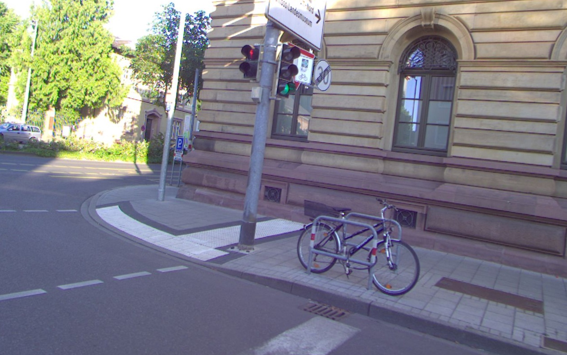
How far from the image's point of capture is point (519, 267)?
785 cm

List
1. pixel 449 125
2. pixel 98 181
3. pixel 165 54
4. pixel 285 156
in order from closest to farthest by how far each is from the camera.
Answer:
pixel 449 125 → pixel 285 156 → pixel 98 181 → pixel 165 54

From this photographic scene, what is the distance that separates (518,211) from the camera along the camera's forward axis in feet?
25.9

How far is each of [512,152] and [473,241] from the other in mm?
1723

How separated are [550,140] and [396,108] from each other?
300 cm

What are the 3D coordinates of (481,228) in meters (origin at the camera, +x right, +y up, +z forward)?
(3.60, -0.88, 8.20)

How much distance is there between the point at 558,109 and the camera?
779 centimetres

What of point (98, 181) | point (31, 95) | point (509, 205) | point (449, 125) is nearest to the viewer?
point (509, 205)

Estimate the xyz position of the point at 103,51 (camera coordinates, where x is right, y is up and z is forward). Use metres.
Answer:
(-16.82, 11.28, 40.18)

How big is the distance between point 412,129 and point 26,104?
37.5m

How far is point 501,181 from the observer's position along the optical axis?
8166 millimetres

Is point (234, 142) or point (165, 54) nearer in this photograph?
point (234, 142)

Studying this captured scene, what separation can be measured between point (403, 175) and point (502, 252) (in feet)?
7.72

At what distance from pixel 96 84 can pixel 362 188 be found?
36999mm

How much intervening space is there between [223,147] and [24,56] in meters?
33.6

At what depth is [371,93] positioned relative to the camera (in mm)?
9435

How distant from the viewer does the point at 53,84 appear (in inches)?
1472

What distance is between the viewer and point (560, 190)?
8.05m

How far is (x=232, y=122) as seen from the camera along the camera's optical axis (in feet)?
36.6

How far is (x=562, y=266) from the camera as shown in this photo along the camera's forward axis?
7584 mm

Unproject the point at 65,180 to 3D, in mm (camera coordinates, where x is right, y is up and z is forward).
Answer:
(-6917, -91, 13852)

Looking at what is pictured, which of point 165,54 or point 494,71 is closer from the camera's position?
point 494,71

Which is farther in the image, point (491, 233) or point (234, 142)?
point (234, 142)
